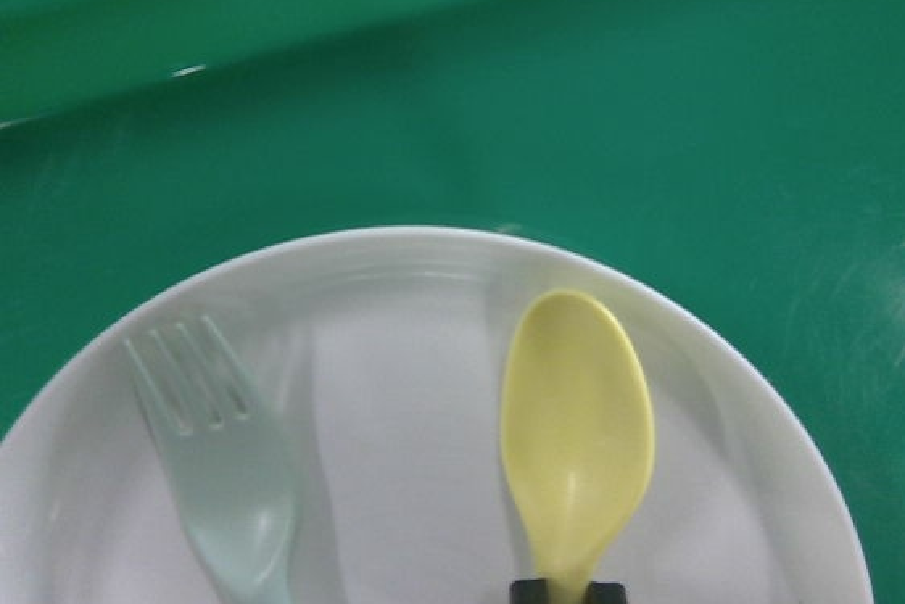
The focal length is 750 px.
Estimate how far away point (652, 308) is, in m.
0.15
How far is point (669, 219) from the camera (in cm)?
16.7
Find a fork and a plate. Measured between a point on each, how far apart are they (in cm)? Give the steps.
Fork: at (219, 442), depth ≈ 15.6 cm
Plate: at (371, 332), depth ≈ 16.2 cm
Offset in the image plane ≈ 3.8 cm
Depth offset = 16.2 - 15.6 = 0.6 cm
Total distance = sqrt(offset in the image plane^2 + depth offset^2) = sqrt(3.8^2 + 0.6^2) = 3.8 cm
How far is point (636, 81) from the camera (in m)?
0.17
